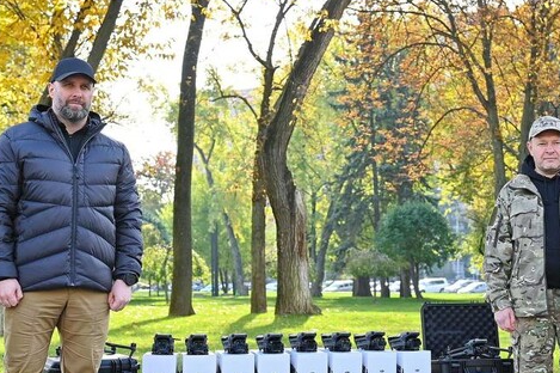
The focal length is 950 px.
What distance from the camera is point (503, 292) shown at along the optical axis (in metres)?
6.04

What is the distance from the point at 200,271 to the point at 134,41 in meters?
34.3

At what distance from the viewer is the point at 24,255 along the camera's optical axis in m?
5.29

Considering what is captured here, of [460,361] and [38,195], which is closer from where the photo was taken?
[38,195]

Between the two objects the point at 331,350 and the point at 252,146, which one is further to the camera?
the point at 252,146

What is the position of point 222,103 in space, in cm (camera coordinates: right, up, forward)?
(-246, 355, 4155)

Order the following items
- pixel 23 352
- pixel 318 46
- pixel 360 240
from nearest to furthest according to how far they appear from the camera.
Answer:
1. pixel 23 352
2. pixel 318 46
3. pixel 360 240

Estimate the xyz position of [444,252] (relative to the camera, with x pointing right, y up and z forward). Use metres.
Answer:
(6.75, -2.71, 38.82)

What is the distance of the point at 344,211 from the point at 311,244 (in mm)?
6552

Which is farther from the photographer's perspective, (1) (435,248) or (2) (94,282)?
(1) (435,248)

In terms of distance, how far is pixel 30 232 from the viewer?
17.4 ft

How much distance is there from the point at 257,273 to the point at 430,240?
17237mm

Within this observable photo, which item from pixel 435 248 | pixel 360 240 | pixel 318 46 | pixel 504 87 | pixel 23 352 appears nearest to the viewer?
pixel 23 352

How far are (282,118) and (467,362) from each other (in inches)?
467

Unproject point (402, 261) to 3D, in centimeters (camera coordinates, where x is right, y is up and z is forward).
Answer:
(507, -307, 3904)

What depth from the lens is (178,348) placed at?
1026 cm

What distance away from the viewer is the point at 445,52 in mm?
22115

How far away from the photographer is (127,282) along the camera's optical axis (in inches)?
217

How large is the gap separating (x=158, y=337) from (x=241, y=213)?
45333 mm

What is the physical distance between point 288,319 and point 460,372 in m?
10.2

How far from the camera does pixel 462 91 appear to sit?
26.3m

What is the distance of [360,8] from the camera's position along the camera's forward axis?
64.5 ft

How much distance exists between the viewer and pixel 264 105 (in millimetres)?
23861
